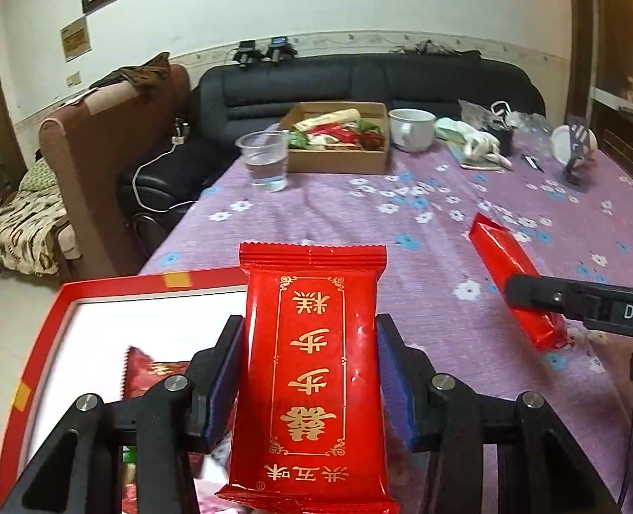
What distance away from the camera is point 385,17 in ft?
4.187

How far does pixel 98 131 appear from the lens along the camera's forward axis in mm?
960

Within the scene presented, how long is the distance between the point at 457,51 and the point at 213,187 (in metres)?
1.594

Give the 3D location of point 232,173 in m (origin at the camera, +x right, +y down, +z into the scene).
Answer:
(-0.137, -0.134, 0.489)

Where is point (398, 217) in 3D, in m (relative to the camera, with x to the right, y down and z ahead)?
(0.098, -0.046, 0.366)

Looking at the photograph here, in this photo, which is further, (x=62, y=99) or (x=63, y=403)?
(x=62, y=99)

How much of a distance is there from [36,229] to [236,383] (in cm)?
181.0

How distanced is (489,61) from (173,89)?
1.690 metres

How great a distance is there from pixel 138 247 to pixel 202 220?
117.5 cm

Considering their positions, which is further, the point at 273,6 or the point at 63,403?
the point at 273,6

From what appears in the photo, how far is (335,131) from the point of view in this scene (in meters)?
0.562

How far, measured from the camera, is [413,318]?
257 millimetres

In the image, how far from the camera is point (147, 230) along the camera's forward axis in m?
1.254

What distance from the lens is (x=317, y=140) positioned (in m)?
0.536

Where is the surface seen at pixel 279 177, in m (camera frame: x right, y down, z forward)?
(-0.052, -0.114, 0.440)

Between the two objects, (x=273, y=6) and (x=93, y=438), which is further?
(x=273, y=6)

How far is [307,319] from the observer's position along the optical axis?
0.368 ft

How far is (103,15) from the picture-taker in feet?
4.098

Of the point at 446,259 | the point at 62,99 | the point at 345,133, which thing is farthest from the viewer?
the point at 62,99

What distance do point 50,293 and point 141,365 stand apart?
6.117 ft

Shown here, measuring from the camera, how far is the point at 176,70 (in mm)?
1410

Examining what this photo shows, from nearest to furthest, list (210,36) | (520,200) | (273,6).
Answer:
1. (520,200)
2. (273,6)
3. (210,36)

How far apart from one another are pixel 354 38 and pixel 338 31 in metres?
0.088
